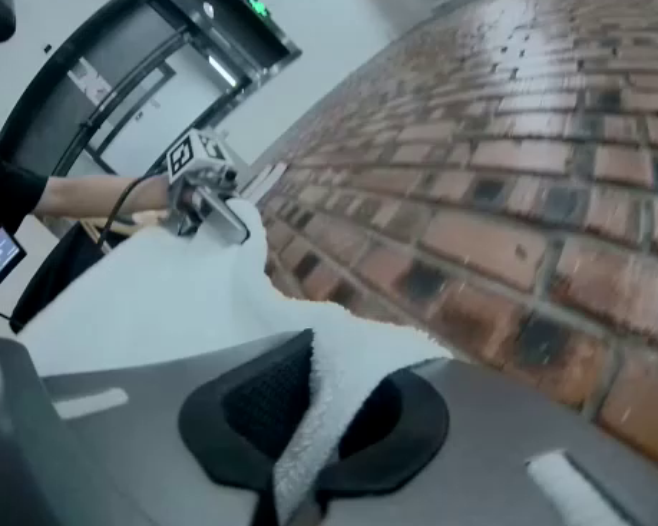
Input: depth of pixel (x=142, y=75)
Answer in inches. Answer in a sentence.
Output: Measured from the camera, pixel (x=142, y=75) is 47.5 in away.
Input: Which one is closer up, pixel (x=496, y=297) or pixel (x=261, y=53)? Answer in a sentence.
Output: For pixel (x=496, y=297) versus pixel (x=261, y=53), closer to the camera is pixel (x=496, y=297).
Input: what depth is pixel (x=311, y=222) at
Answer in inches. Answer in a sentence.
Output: Measured from the camera, pixel (x=311, y=222) is 15.0 in away.
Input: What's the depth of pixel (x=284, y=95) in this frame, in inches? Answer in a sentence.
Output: The range from the camera to pixel (x=284, y=95) is 69.4 in.
